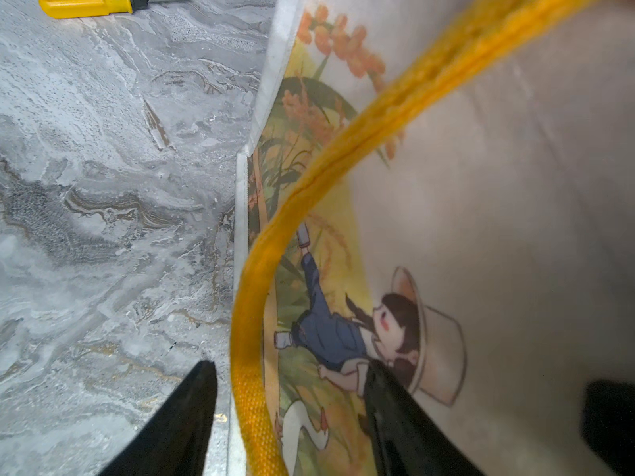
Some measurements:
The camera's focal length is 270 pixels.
**The surface at [204, 192] is how far from the camera, in inches?**
Around 9.3 inches

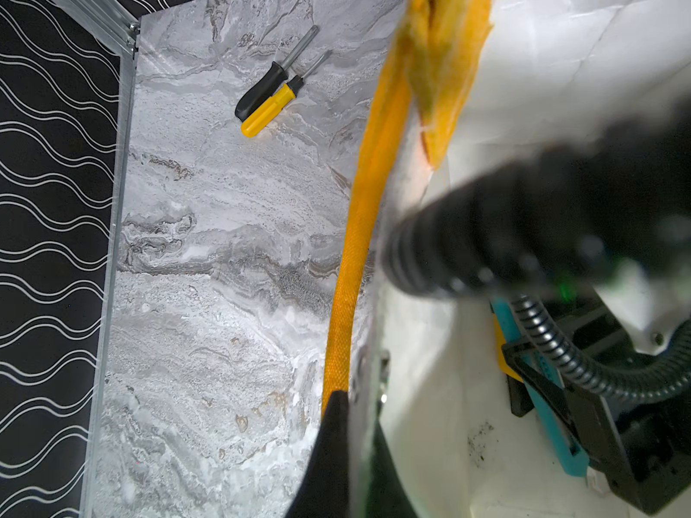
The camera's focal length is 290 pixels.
**The surface at [74, 100] is how far from the camera, in inches?**
Around 15.9 inches

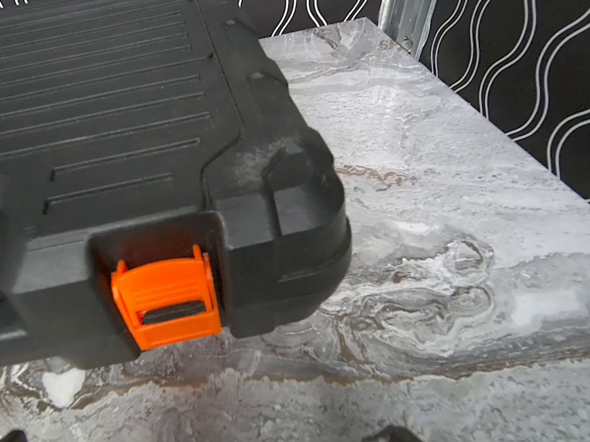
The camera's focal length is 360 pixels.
**The orange latch located at [165, 301] is how far from the camera, in inches?**
Around 5.0 inches

